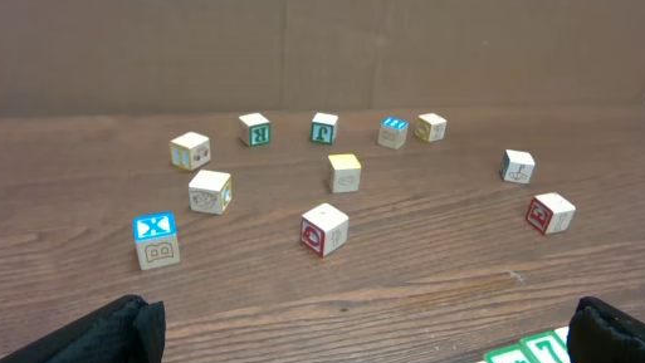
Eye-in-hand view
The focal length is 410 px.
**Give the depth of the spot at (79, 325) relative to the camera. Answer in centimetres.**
8 centimeters

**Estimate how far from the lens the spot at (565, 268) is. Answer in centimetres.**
37 centimeters

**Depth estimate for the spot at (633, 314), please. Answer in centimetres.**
32 centimeters

